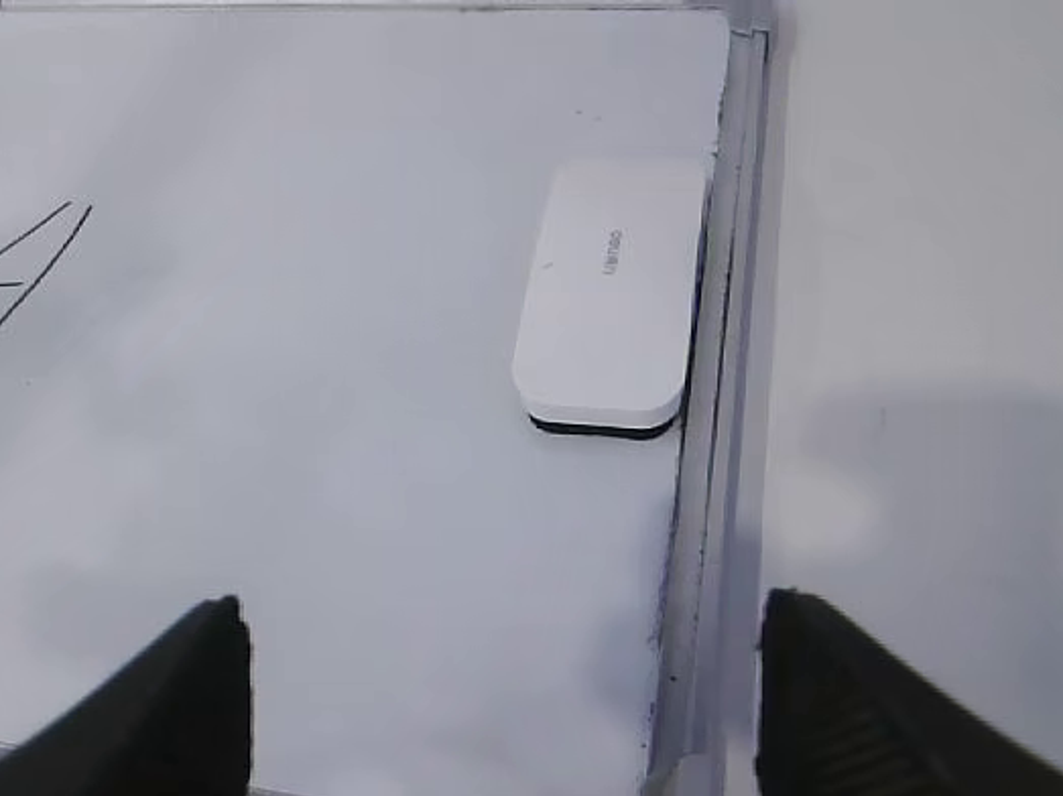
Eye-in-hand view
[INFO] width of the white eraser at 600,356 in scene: 64 mm.
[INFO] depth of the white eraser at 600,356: 365 mm.
